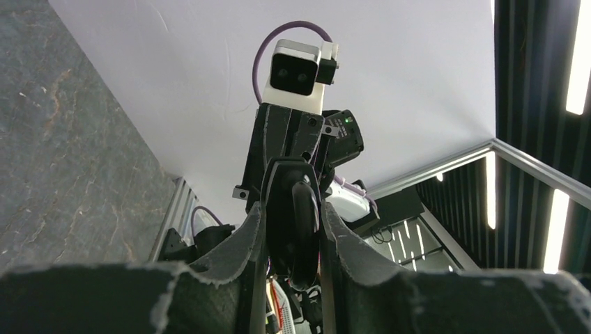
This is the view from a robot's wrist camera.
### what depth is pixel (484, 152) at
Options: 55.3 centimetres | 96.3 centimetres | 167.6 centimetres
96.3 centimetres

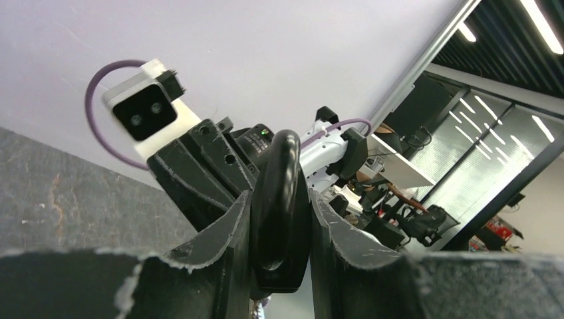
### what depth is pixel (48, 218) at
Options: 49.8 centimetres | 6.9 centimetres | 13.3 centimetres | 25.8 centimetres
49.8 centimetres

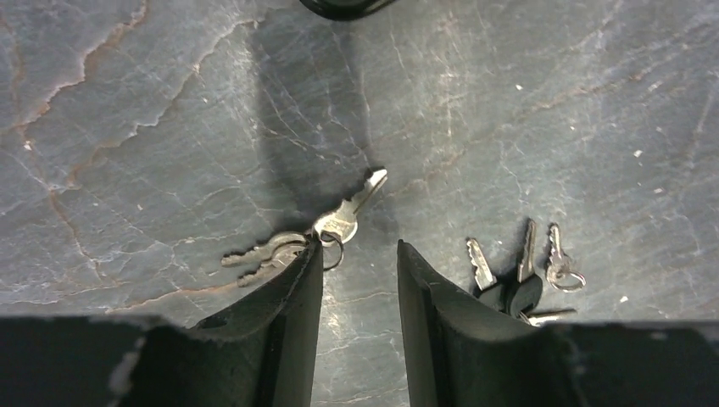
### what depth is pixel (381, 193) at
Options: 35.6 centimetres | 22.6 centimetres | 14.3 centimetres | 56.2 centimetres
14.3 centimetres

